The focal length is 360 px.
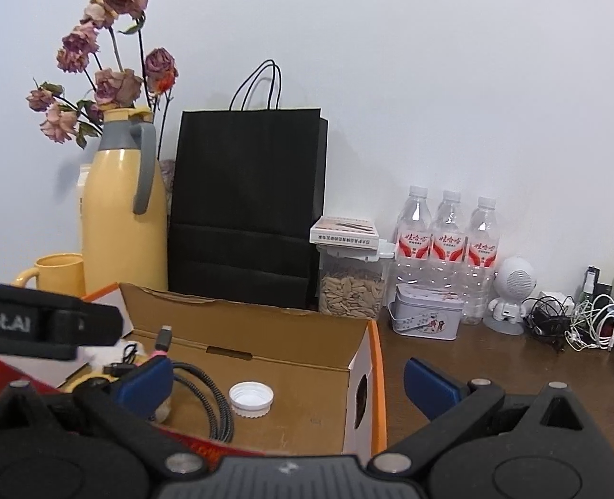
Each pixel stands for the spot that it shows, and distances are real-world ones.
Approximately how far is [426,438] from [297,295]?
19.57 inches

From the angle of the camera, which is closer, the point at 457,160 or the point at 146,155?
the point at 146,155

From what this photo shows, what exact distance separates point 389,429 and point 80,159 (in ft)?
2.829

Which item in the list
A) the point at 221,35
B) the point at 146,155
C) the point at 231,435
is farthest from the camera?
the point at 221,35

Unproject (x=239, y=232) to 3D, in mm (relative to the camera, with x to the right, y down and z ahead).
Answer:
(-109, -29, 565)

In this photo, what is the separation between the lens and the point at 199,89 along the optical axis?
647 millimetres

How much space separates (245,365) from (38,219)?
32.25 inches

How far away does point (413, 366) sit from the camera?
4.95 inches

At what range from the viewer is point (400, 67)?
1.891 ft

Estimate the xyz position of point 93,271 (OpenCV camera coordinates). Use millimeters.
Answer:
(-316, 28, 459)

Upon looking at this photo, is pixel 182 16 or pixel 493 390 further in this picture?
pixel 182 16

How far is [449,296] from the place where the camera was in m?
0.522

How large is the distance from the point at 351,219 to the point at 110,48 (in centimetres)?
69.8

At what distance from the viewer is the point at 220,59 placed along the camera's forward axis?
628 mm

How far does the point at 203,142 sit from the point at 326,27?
32.5 centimetres

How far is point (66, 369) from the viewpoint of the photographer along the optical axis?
0.295 meters

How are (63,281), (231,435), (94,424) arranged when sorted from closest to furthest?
(94,424), (231,435), (63,281)

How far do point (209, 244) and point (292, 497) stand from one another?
0.559 metres

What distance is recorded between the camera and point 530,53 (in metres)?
0.517

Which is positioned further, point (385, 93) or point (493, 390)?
point (385, 93)

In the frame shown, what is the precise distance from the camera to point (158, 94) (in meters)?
0.435

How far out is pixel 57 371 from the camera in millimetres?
284

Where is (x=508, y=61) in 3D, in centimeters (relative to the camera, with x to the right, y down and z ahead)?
(38.9, -36.7, 53.1)
